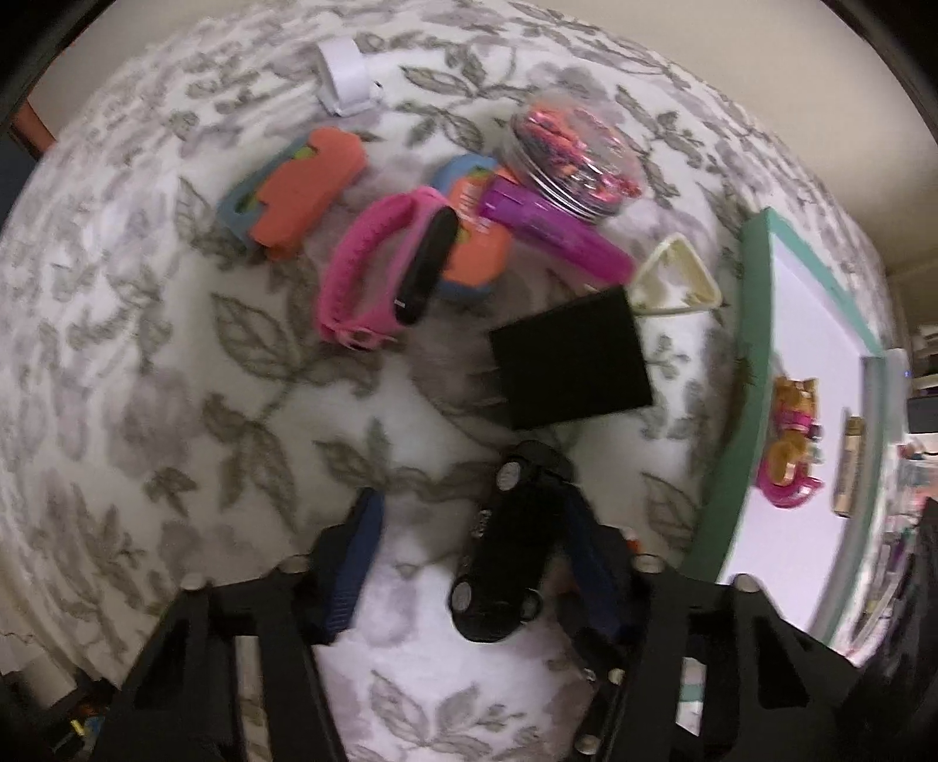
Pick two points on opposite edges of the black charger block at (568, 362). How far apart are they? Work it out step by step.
True size ≈ 3.8 cm
Opposite edges: (555, 307), (582, 419)
Size in pixels = √((582 − 555)² + (419 − 307)²) = 115 px
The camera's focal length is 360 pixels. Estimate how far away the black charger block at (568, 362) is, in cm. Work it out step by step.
Depth = focal length × true size / size in pixels = 360 × 3.8 / 115 = 11.9 cm
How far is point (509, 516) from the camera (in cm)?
10.9
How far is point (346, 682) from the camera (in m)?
0.122
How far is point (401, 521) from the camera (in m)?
0.134
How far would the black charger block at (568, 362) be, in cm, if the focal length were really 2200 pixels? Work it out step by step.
Depth = focal length × true size / size in pixels = 2200 × 3.8 / 115 = 72.7 cm
